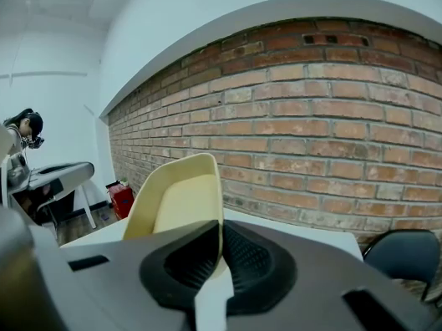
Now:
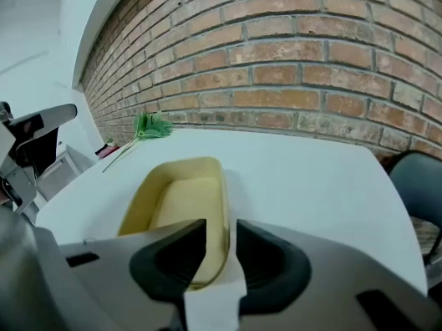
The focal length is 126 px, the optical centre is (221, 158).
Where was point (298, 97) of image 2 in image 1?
[302, 199]
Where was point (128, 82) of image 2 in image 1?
[159, 144]
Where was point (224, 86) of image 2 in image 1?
[246, 181]
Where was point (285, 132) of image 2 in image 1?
[289, 222]
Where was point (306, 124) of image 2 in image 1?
[306, 218]
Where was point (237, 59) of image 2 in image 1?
[260, 165]
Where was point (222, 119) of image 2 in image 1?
[241, 203]
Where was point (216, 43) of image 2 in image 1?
[246, 148]
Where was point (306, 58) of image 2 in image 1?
[311, 173]
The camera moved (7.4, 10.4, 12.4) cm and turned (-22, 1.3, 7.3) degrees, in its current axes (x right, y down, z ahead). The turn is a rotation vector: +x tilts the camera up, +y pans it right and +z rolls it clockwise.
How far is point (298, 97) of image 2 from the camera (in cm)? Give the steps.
Match in image 1: (302, 199)
Lens distortion: too large to triangulate
Depth by eye ≈ 26.1 cm
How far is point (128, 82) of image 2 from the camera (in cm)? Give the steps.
Match in image 1: (159, 144)
Lens distortion: too large to triangulate
Depth by eye ≈ 52.0 cm
